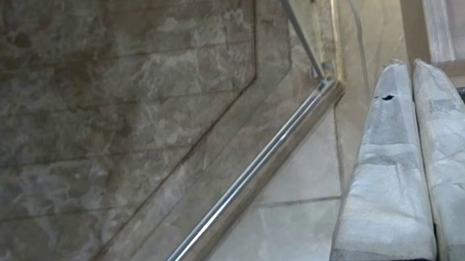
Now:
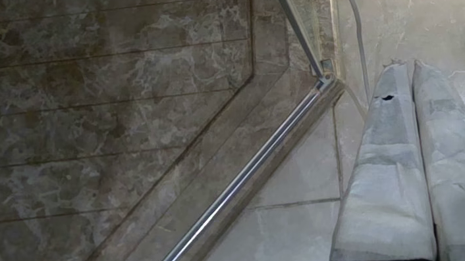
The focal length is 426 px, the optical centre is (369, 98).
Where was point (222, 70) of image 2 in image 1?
[226, 71]
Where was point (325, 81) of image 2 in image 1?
[326, 83]
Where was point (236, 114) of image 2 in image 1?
[239, 114]
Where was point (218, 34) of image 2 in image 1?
[223, 36]
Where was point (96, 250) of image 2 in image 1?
[104, 247]
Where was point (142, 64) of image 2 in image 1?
[148, 65]
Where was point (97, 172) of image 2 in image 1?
[104, 171]
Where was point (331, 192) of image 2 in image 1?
[333, 190]
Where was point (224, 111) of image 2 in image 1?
[228, 112]
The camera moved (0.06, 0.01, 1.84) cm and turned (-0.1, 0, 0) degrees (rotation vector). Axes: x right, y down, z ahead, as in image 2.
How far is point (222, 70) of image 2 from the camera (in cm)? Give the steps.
In image 1: (226, 71)
Lens distortion: small
Corrected for the turn = (226, 71) rotated by (0.1, 0, 0) degrees = (226, 70)
Disparity in x = 226 − 222 = 4 px, too small to triangulate
Estimated depth ≈ 66.7 cm
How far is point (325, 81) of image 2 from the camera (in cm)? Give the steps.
In image 1: (326, 83)
Lens distortion: small
Corrected for the turn = (326, 83) rotated by (0.1, 0, 0) degrees = (326, 82)
Disparity in x = 326 − 325 = 1 px, too small to triangulate
Estimated depth ≈ 63.3 cm
